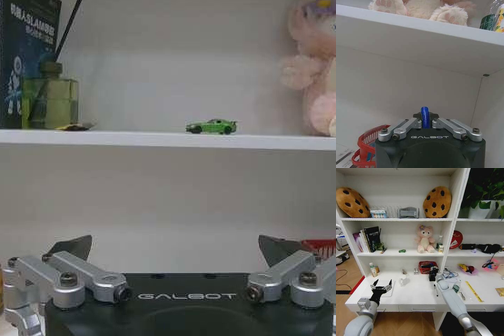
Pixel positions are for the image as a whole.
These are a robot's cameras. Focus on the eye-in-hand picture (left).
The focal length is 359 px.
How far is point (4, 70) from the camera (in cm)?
55.9
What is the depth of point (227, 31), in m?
0.738
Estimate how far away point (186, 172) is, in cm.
76.5
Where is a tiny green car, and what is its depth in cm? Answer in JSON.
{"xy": [210, 127], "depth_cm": 57.4}
